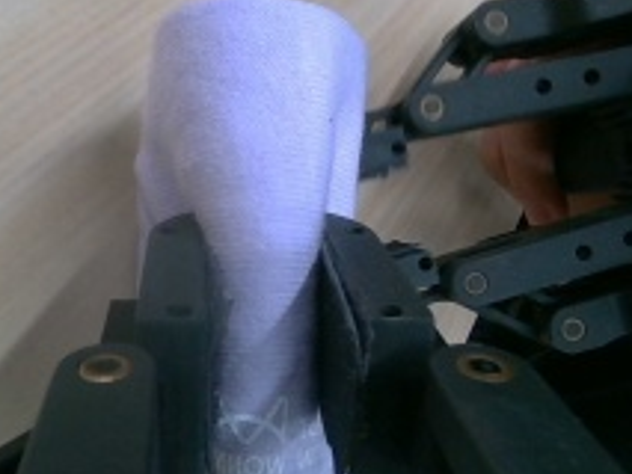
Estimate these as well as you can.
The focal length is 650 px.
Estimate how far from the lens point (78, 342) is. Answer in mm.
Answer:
120 mm
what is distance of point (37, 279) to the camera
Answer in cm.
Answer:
11.4 cm
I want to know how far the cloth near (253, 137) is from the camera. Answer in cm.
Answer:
9.0 cm
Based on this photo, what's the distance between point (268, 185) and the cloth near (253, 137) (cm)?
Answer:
0.7 cm
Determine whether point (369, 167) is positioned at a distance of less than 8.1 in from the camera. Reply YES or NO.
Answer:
YES
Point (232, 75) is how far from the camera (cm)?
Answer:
8.9 cm
